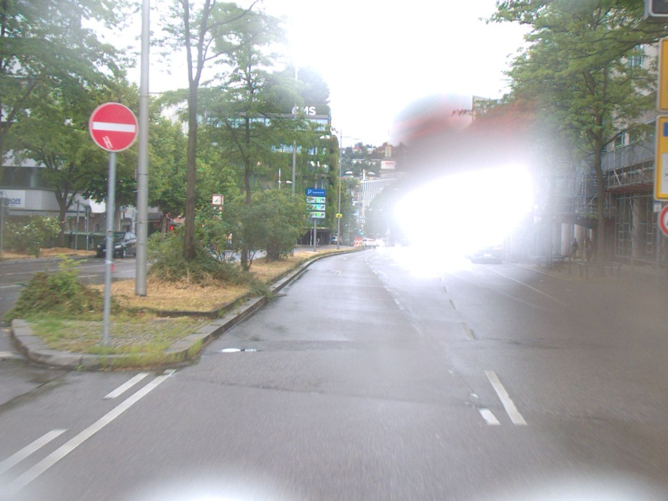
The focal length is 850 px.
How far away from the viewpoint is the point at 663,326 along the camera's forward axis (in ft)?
46.3

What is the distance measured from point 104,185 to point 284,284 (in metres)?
44.3

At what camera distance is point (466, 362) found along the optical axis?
10896 mm

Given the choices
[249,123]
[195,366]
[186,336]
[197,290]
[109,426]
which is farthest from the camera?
[249,123]

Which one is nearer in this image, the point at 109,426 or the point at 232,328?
the point at 109,426

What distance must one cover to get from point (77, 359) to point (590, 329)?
907 centimetres

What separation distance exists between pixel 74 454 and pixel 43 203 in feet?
214

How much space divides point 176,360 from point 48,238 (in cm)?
4122

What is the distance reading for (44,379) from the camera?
9.71 m

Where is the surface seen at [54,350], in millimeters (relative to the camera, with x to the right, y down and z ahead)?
(-3533, 1206, 10931)

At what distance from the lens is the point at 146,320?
14.6 meters

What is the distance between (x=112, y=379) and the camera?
33.3ft

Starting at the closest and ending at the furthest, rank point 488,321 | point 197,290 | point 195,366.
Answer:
point 195,366 < point 488,321 < point 197,290

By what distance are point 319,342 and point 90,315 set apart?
13.5 feet

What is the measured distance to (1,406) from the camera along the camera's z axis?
8.31 m

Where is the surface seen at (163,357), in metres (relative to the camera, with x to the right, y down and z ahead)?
(-2.09, 1.25, 10.59)

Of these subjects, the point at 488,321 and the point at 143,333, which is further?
the point at 488,321

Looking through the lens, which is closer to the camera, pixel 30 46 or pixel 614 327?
pixel 614 327

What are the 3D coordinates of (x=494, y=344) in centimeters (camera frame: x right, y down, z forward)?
(245, 137, 1295)

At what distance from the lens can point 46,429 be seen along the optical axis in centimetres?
725

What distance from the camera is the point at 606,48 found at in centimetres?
2136

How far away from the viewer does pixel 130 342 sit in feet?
38.7

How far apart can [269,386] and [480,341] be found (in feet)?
16.9
